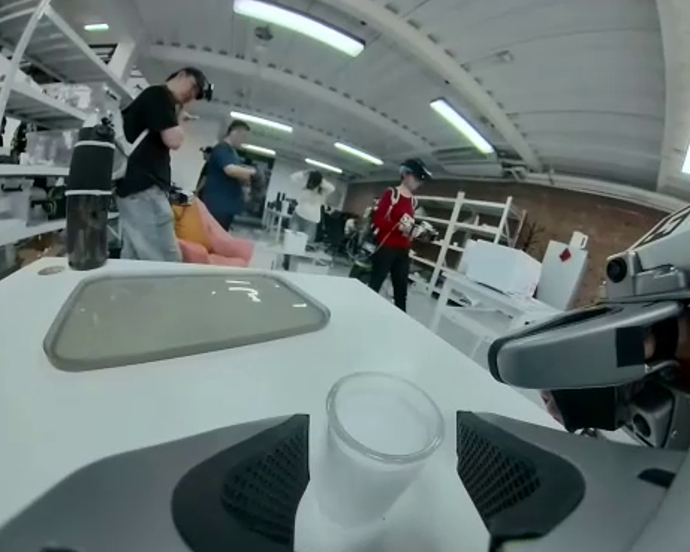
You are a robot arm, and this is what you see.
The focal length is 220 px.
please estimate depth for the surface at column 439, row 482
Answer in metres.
About 0.12 m
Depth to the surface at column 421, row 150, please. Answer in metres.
About 4.19 m
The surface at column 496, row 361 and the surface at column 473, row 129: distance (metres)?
About 3.37 m
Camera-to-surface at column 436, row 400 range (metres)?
About 0.22 m
